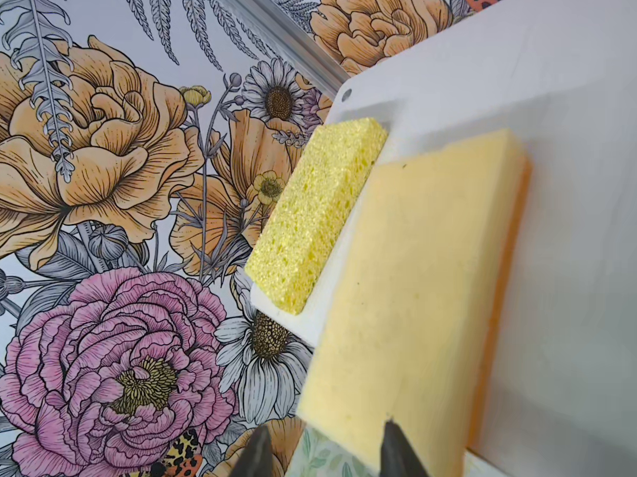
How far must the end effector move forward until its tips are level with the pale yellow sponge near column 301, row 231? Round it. Roughly 0.14 m
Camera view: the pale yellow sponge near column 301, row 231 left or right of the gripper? Left
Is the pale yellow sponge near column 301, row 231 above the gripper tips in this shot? Yes
